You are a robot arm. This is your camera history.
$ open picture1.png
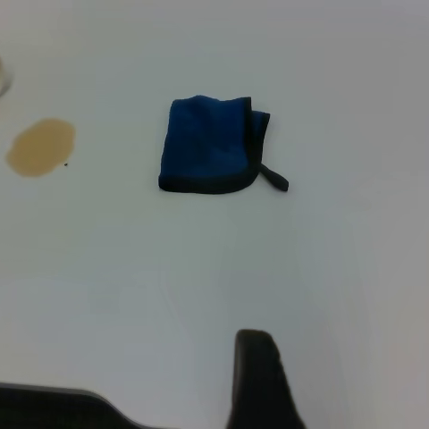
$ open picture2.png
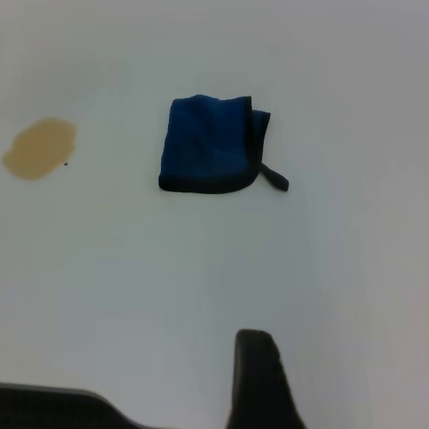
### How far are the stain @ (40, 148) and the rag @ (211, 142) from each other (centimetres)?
Approximately 19 cm.

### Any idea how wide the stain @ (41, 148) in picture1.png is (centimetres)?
Approximately 9 cm.

